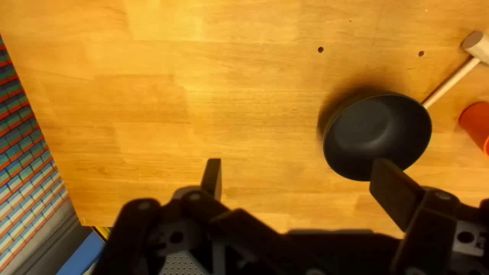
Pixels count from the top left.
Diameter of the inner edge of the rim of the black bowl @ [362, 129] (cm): 16.3
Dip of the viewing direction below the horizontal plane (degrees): 58
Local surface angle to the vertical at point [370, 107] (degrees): 90
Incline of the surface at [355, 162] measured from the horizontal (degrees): 63
